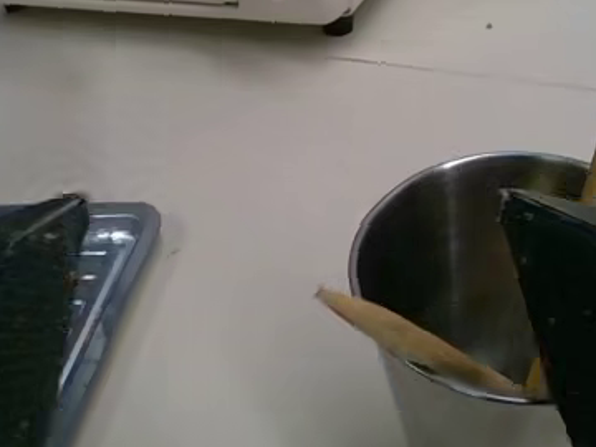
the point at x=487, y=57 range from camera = 35 centimetres
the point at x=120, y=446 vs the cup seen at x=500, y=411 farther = the point at x=120, y=446
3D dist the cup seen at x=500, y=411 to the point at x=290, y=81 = 27 centimetres
